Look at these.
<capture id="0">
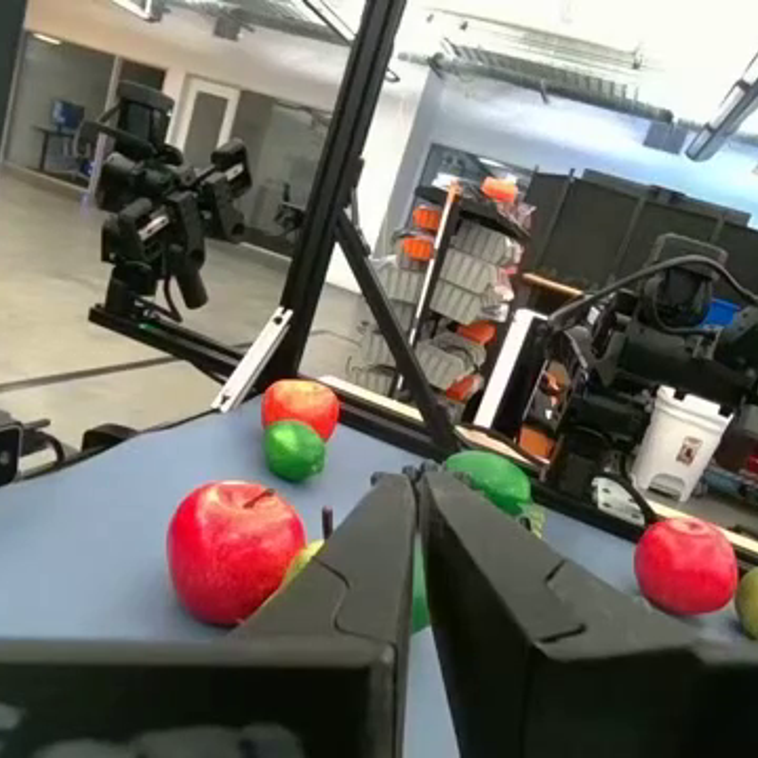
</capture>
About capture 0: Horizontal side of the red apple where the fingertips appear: right
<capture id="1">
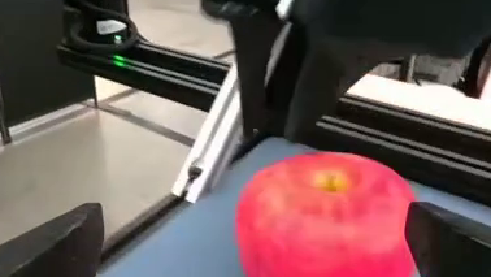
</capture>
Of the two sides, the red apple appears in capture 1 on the right.
